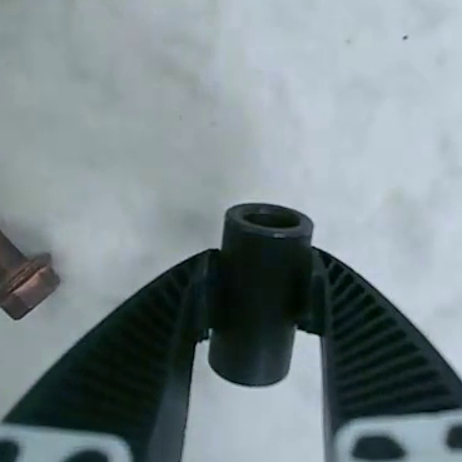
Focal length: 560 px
The true length of the black sleeve, not its pixel size, is 0.04 m.
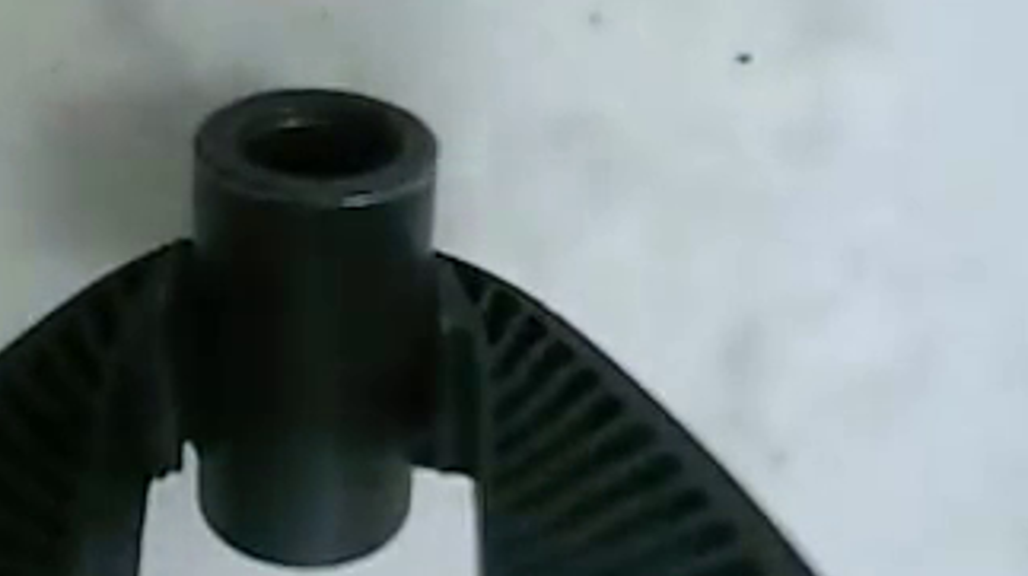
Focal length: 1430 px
The true length of the sleeve, not its pixel size, is 0.04 m.
